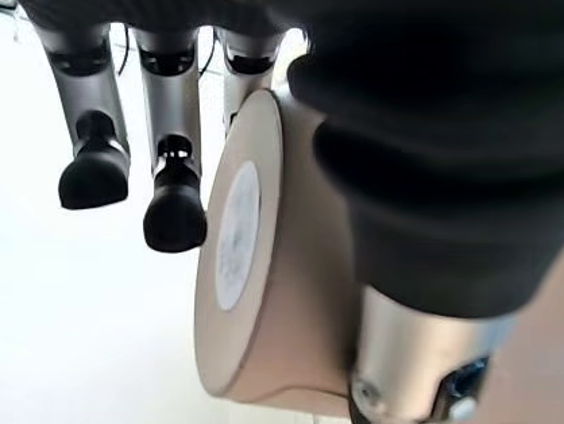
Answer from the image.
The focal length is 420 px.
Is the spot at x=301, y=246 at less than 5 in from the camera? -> yes
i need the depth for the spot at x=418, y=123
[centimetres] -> Depth: 6.0 cm.
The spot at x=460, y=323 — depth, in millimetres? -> Its depth is about 79 mm.
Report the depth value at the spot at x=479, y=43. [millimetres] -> I'd estimate 56 mm.
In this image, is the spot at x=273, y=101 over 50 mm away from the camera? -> yes
